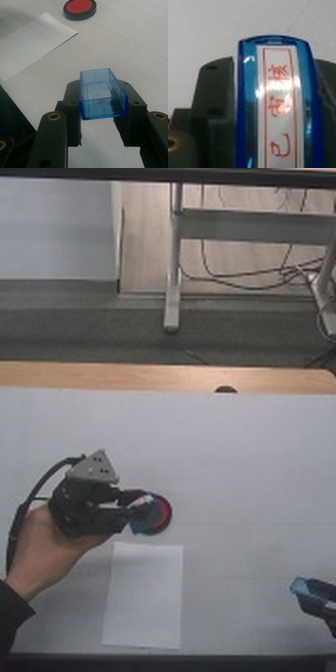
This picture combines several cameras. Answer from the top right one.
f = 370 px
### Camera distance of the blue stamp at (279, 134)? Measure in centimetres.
8.7 centimetres

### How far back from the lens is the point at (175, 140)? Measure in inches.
3.1 inches

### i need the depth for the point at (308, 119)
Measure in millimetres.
90 millimetres

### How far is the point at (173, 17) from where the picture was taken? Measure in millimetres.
291 millimetres

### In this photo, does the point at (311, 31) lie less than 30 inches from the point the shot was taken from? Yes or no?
Yes

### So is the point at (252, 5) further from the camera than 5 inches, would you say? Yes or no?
Yes

